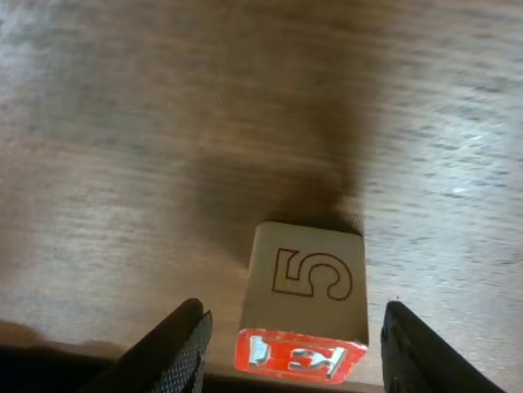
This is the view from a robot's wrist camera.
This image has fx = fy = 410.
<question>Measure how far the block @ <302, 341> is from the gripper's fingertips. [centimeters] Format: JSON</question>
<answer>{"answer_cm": 0.5}</answer>
